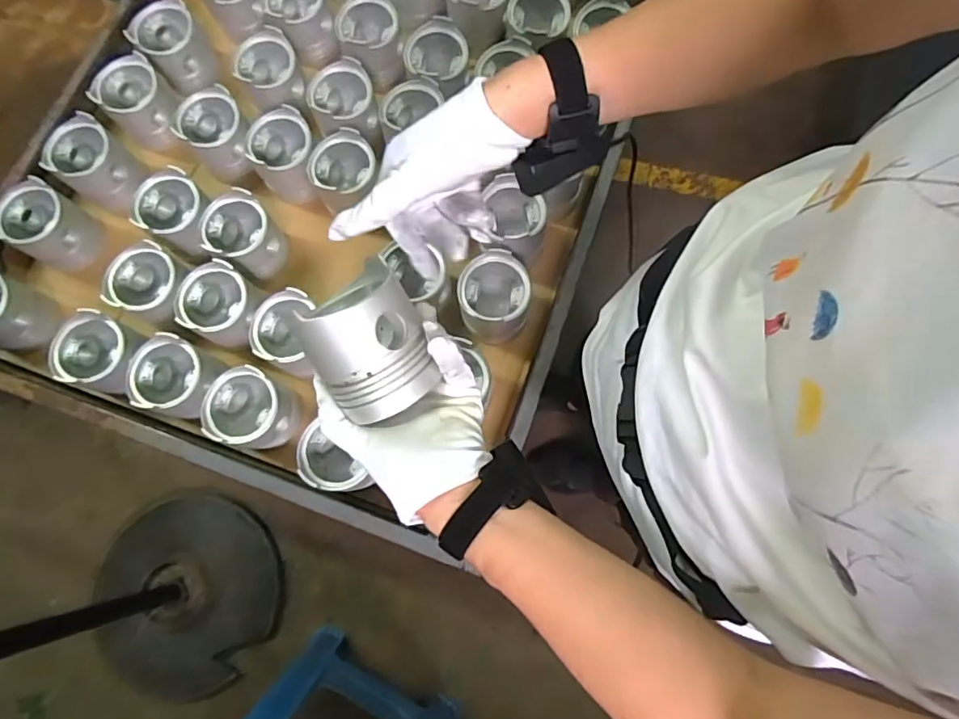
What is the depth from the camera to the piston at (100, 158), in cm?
72.9
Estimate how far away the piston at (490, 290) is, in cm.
66.1
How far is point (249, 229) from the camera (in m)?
0.66
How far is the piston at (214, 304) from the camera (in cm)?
67.1
